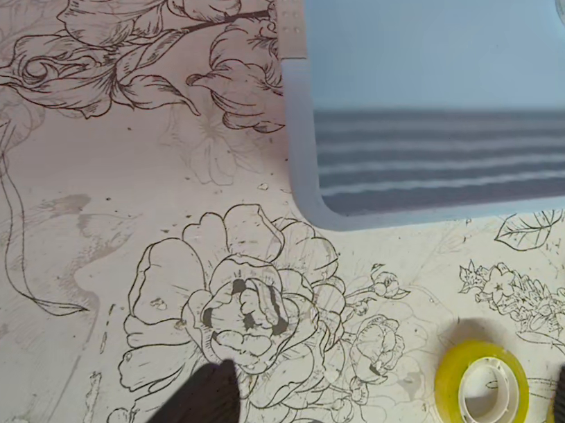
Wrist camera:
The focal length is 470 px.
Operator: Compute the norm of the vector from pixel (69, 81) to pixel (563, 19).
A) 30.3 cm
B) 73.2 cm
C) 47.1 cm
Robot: A)
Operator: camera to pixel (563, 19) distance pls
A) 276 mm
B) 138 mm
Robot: A)
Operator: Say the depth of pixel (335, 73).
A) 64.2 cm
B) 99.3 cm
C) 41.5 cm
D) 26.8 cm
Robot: D)
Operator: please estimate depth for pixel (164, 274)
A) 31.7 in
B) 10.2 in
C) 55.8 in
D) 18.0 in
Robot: B)
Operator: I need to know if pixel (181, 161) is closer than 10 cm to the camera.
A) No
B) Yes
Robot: A)
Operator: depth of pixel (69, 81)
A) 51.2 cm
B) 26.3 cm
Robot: B)
